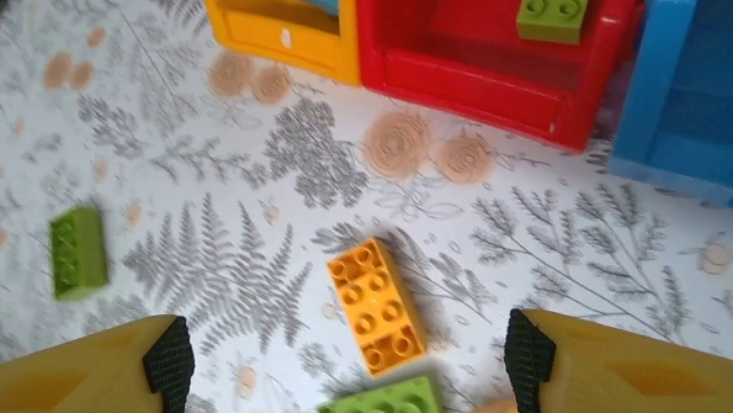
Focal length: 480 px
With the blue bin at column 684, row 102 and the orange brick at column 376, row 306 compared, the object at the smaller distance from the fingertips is the orange brick.
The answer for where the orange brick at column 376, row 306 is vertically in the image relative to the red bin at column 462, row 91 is down.
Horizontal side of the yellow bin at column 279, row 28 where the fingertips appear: right
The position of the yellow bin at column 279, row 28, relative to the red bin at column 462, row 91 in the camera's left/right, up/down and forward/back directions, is 97 mm to the left, 45 mm up and 55 mm forward.
